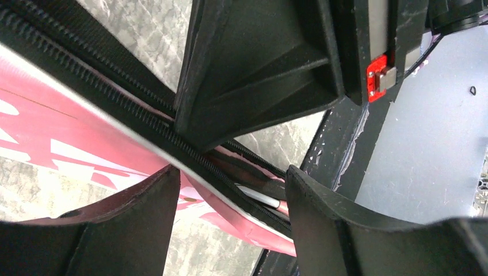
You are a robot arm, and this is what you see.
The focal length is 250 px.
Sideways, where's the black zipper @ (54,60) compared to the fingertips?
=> left by 5.7cm
